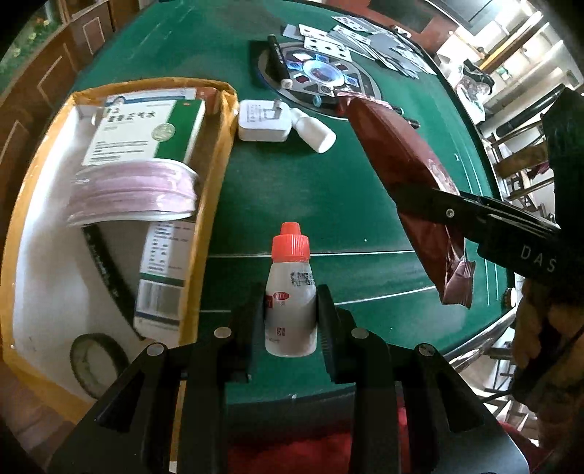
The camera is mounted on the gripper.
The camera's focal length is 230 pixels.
**Estimate the camera-relative 3D coordinates of the small white bottle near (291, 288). Units: centimeters. Axes: x right, y down, z forward.**
(0.1, 2.4, 10.5)

**Tell me the x, y and z of the white power adapter as seen from the camera, in centimeters, with x right, y down, z forward.**
(-2.3, -10.9, 18.8)

